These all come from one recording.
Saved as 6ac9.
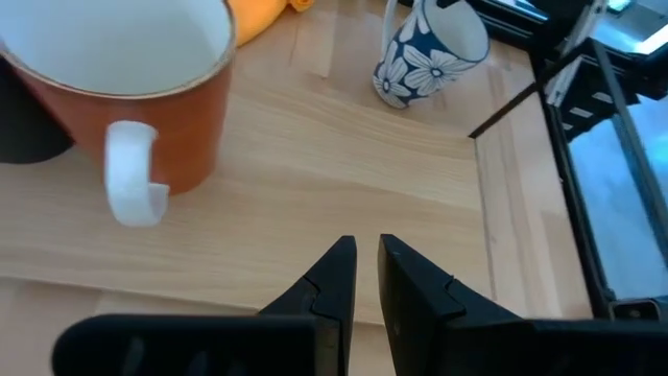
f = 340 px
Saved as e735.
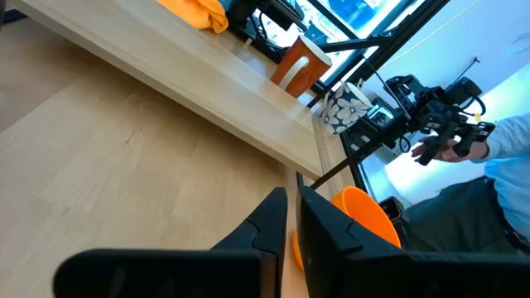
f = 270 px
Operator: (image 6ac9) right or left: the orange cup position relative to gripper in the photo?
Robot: left
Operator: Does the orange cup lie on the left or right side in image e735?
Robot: right
